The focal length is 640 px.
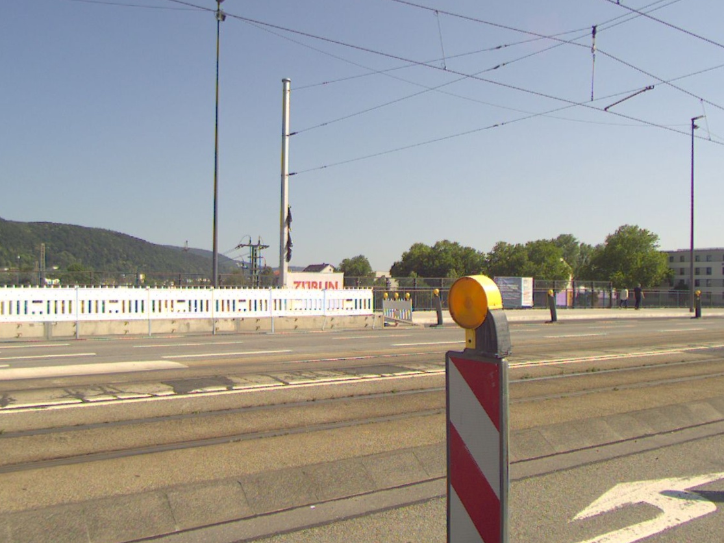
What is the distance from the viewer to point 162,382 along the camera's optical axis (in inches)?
295

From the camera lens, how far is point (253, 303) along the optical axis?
21.3 m

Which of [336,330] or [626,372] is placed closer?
[626,372]

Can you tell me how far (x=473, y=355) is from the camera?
11.1 meters

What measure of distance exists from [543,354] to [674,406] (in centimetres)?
402

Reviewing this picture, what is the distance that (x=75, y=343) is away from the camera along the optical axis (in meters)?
14.4

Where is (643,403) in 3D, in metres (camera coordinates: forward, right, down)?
(7.17, 2.93, 1.34)

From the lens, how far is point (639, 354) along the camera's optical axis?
11819 mm

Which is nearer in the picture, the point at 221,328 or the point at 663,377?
the point at 663,377

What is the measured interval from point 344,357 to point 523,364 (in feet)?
9.02

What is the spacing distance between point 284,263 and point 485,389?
63.5 ft

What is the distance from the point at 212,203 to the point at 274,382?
17715 millimetres

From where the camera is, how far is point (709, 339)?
15.0 metres

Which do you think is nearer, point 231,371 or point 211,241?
point 231,371

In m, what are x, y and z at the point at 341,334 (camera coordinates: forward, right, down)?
(18.15, -0.62, 1.70)

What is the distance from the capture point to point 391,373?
872 centimetres

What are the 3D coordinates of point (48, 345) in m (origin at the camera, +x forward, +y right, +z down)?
(13.87, -7.18, 1.62)

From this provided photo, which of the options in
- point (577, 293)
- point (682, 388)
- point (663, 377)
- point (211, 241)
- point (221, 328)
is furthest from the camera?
point (577, 293)

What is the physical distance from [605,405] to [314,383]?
3.17 meters

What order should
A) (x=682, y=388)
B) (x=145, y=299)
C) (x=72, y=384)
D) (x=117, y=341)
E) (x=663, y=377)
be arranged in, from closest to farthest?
(x=72, y=384)
(x=682, y=388)
(x=663, y=377)
(x=117, y=341)
(x=145, y=299)

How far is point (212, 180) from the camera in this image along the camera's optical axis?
24.3 m

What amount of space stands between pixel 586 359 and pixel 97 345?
10148mm

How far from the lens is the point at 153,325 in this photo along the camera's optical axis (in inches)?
746
